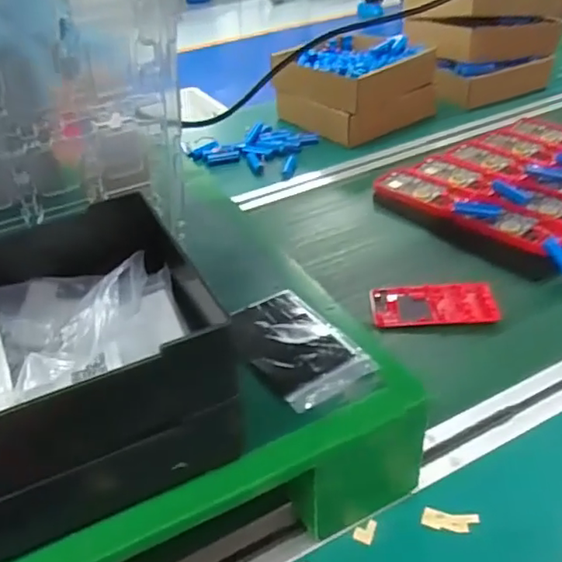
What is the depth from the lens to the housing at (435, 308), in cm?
62.8
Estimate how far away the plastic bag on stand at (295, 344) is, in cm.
43.3
